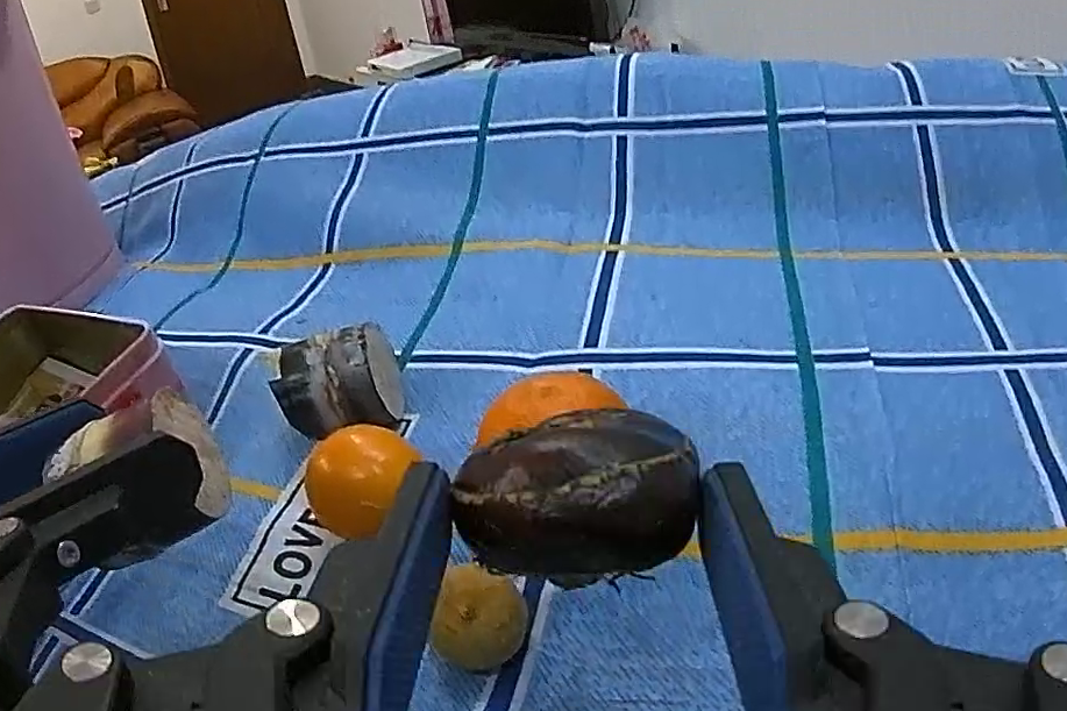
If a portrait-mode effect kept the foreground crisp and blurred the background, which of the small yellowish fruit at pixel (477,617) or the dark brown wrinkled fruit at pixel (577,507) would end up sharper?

the dark brown wrinkled fruit

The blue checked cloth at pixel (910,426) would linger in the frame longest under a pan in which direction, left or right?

right

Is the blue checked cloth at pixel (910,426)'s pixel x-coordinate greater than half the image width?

yes

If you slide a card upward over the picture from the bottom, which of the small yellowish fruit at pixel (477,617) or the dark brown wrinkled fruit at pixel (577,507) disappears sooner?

the small yellowish fruit

